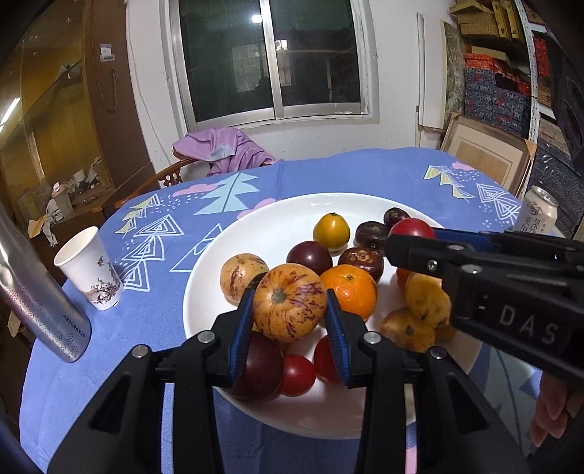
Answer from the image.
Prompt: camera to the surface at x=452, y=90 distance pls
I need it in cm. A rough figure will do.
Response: about 94 cm

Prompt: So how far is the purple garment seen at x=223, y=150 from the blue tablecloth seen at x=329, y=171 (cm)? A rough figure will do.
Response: about 66 cm

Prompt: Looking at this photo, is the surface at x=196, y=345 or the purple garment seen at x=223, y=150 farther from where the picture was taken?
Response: the purple garment seen at x=223, y=150

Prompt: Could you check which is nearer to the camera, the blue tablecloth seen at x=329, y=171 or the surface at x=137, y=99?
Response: the blue tablecloth seen at x=329, y=171

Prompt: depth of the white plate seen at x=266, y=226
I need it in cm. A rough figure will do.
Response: about 26 cm

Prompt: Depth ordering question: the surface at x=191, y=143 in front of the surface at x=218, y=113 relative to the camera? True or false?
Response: true

